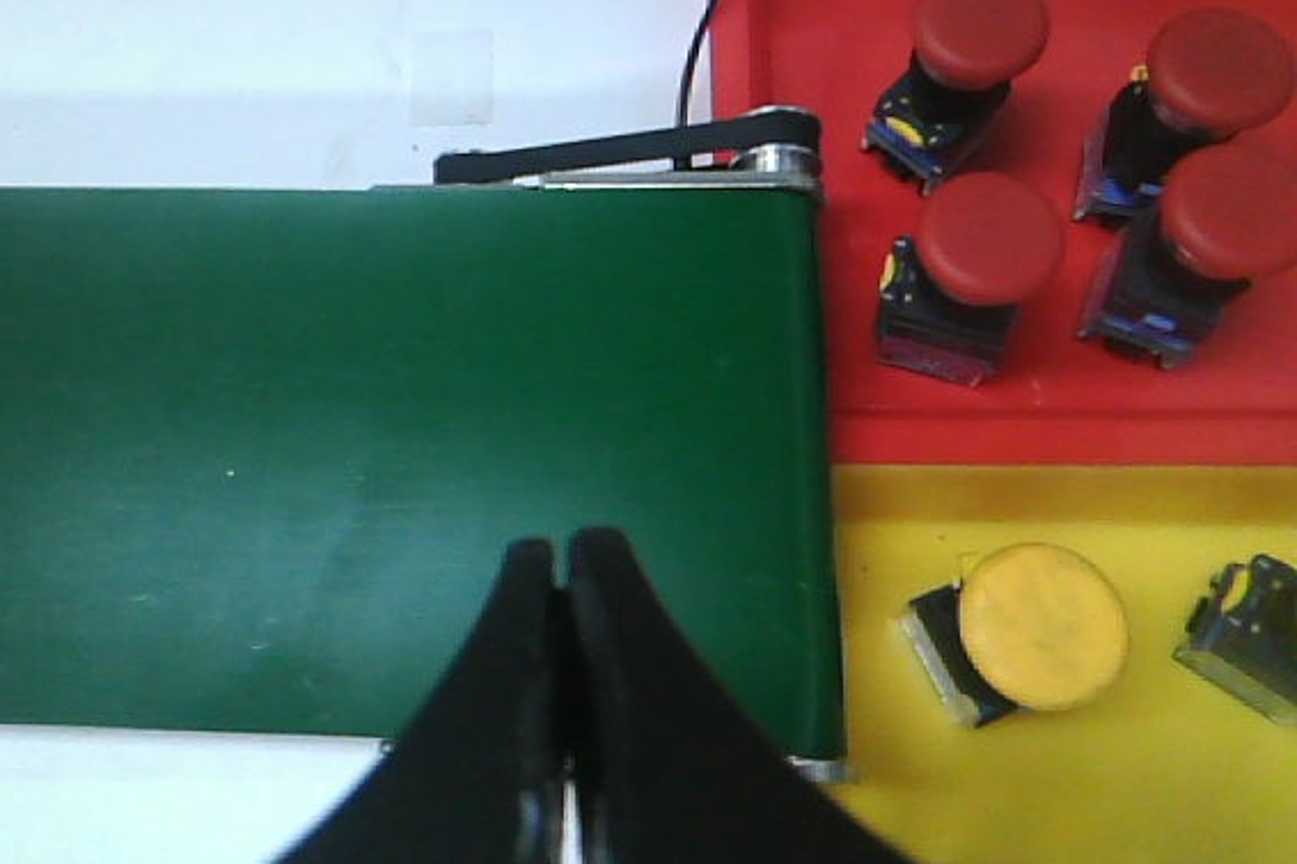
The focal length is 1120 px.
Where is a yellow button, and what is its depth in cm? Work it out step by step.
Pixel: (1046, 629)
Edges: (988, 681), (1098, 571)
Apparent span = √((1098 − 988)² + (681 − 571)²) = 156 px
True span ≈ 3.7 cm
Depth = focal length × true span / apparent span = 1120 × 3.7 / 156 = 26.6 cm
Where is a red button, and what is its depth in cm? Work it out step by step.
Pixel: (988, 234)
Edges: (939, 190), (1036, 287)
Apparent span = √((1036 − 939)² + (287 − 190)²) = 137 px
True span ≈ 3.6 cm
Depth = focal length × true span / apparent span = 1120 × 3.6 / 137 = 29.4 cm
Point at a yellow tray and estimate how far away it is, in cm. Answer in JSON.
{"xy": [1162, 784], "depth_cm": 31.5}
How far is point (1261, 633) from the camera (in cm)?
29.0
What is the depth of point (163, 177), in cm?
41.7
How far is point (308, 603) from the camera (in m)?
0.29
